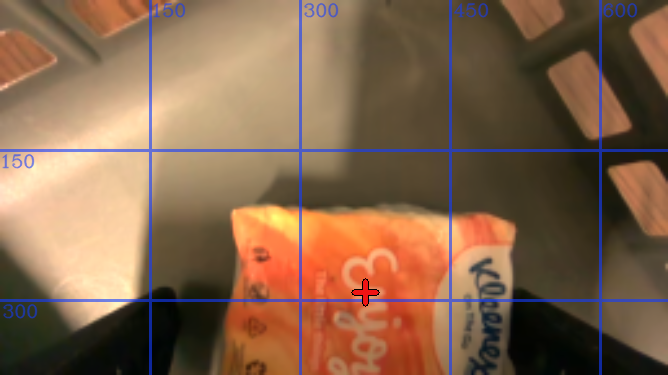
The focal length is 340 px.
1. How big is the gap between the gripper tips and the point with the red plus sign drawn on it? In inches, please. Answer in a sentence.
Right now, the point with the red plus sign drawn on it is 0.8 inches from the gripper tips.
